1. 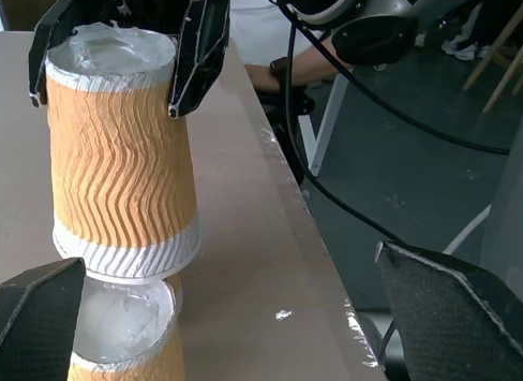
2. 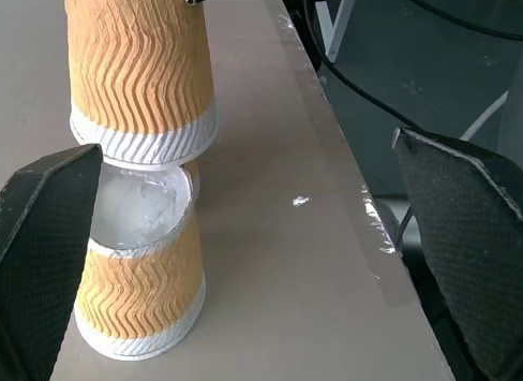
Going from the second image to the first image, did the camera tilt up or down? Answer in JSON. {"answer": "up"}
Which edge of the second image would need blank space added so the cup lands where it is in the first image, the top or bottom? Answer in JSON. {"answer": "top"}
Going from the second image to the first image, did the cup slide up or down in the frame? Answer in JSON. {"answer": "down"}
